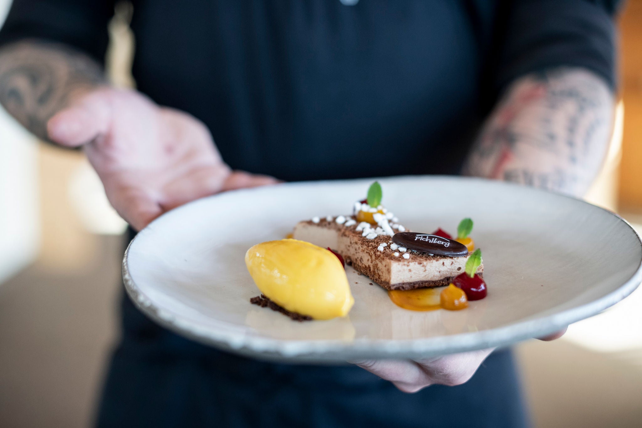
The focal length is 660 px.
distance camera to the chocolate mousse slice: 34.2 cm
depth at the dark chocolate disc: 33.3 cm
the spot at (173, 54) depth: 48.7 cm
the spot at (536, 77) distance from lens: 49.2 cm
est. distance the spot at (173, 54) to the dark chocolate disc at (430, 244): 26.1 cm
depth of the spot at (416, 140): 49.6 cm
